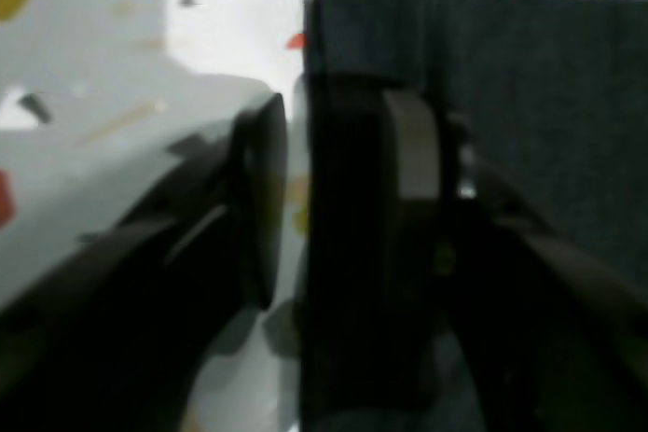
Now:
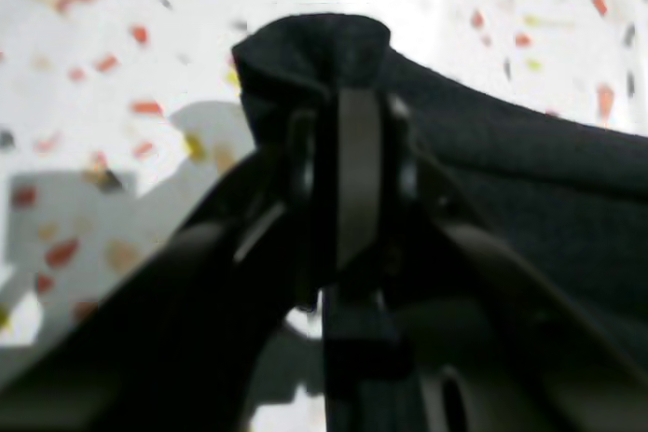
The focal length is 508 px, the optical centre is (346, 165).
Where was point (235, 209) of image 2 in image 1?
on the gripper
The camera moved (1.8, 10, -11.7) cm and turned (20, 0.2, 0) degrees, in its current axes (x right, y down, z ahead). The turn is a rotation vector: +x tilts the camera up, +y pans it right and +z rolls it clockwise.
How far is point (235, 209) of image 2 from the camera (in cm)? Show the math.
Same point in image 1: it moves with the camera, so can't triangulate
Depth ≈ 8.7 cm
